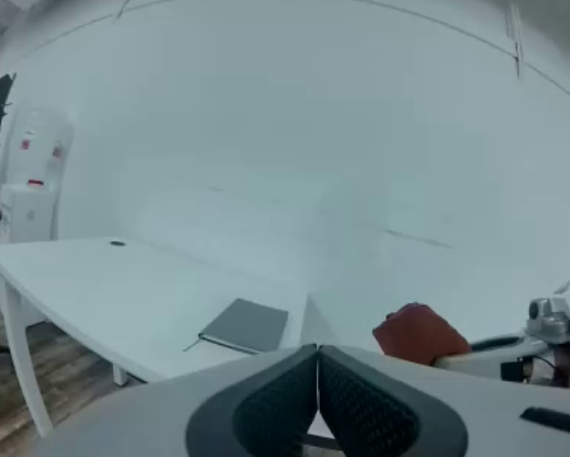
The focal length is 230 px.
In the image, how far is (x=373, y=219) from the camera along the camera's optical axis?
84.9cm

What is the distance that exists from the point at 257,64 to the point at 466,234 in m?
1.209

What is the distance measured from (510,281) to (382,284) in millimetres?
653

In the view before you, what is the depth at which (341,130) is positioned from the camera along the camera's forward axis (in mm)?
872

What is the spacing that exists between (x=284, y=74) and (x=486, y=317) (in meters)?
1.433

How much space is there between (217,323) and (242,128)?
2.589ft

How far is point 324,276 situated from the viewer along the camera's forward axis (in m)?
0.874

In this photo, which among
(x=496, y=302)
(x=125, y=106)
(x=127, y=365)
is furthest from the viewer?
(x=125, y=106)

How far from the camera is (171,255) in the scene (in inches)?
36.94

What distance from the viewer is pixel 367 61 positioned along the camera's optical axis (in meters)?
0.836

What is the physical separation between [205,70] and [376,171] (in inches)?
37.40

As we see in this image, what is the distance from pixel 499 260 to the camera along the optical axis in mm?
747

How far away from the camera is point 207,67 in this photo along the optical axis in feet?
3.276

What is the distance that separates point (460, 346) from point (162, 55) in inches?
65.09

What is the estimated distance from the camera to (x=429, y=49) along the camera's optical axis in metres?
0.781

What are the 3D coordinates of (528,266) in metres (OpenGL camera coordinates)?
(1.148, -0.168, -0.713)

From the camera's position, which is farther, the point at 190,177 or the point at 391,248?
the point at 190,177

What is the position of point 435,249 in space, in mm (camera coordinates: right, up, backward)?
(610, -82, -805)

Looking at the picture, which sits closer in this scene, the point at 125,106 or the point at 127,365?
the point at 127,365

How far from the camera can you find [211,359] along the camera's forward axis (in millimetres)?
370

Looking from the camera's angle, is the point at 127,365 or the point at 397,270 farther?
the point at 397,270

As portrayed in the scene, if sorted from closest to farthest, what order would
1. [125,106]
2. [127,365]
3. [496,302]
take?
[127,365], [496,302], [125,106]

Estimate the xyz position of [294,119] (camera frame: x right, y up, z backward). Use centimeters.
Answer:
(3.2, 45.4, -90.8)
